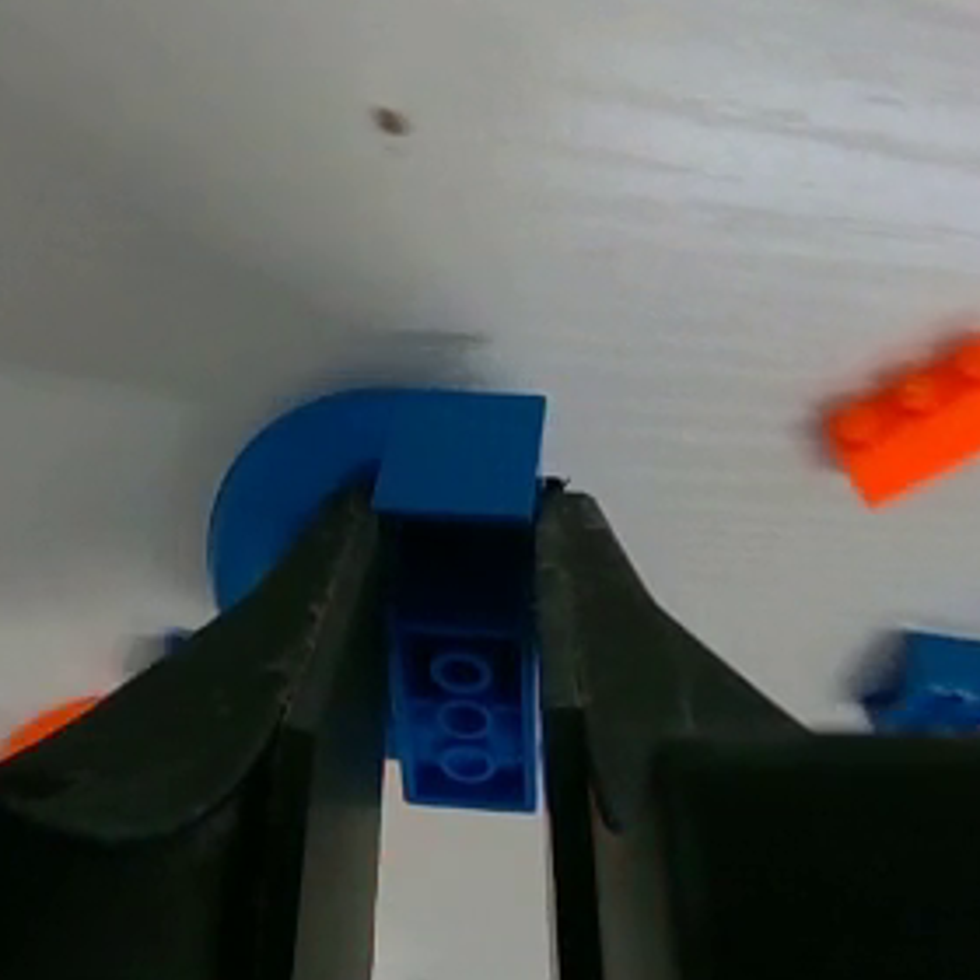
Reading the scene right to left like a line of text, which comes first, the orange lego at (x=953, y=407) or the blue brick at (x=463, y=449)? The orange lego.
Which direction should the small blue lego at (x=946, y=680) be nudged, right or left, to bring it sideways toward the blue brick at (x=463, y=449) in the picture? Left.
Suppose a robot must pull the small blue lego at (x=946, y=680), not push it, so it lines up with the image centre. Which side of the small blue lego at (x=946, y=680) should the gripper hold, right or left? Left.
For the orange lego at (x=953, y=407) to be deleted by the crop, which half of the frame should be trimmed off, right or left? Right.
